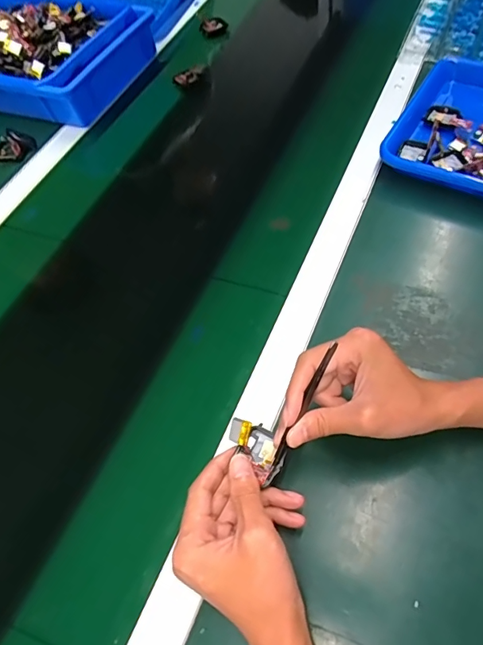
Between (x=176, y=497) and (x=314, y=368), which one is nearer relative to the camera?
(x=314, y=368)

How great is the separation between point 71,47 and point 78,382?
1.847 ft

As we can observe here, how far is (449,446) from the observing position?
36.4 cm

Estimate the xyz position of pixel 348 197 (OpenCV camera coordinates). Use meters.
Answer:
(0.206, -0.231, 0.841)

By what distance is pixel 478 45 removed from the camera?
0.707 metres

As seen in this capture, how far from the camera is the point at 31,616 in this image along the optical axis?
362 mm

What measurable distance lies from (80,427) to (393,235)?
702 millimetres

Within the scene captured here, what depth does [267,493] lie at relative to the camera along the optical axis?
0.338m

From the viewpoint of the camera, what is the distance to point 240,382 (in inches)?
17.86

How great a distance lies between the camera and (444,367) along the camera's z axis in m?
0.412

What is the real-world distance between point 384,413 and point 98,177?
678 millimetres

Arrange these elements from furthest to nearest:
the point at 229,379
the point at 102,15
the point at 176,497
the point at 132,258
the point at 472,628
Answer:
the point at 132,258, the point at 102,15, the point at 229,379, the point at 176,497, the point at 472,628

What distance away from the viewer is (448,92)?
0.666 m

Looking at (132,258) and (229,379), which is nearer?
(229,379)

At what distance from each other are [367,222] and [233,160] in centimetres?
151.8

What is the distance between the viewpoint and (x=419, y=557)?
324mm

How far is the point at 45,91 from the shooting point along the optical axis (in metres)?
0.690

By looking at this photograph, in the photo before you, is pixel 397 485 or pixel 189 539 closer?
pixel 189 539

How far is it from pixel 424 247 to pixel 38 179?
556mm

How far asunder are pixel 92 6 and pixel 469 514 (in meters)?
0.938

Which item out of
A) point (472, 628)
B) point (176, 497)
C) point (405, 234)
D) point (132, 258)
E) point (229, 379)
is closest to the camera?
point (472, 628)

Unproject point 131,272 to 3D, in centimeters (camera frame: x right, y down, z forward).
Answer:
(-25.4, -11.2, 113.0)

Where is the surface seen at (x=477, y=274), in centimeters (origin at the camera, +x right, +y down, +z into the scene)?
(26.1, -5.2, 46.7)
